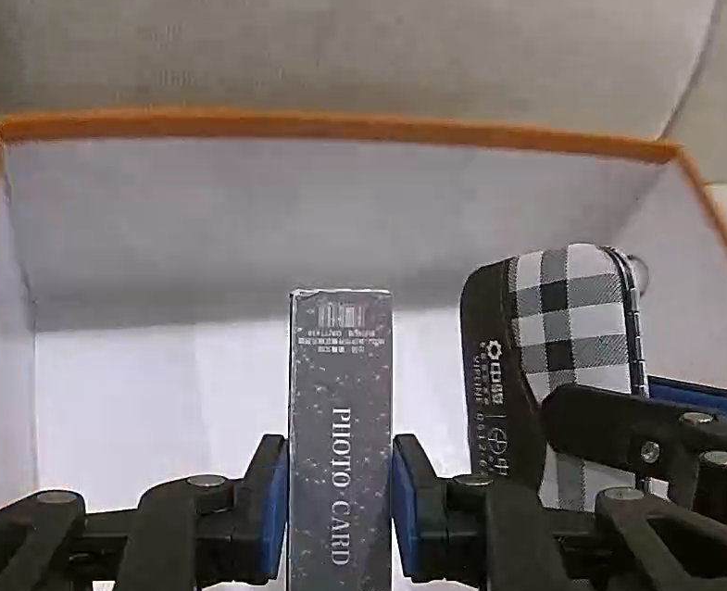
the plaid case at column 576, row 317 observed depth: 0.167 m
the open orange-rimmed white box at column 344, row 123 to the dark photo card box at column 341, row 446 straight line: 0.139 m
the dark photo card box at column 341, row 446 z-depth: 0.122 m
camera distance point column 595, row 169 minus the open orange-rimmed white box at column 344, row 123: 0.051 m
point column 569, row 151 camera range: 0.272 m
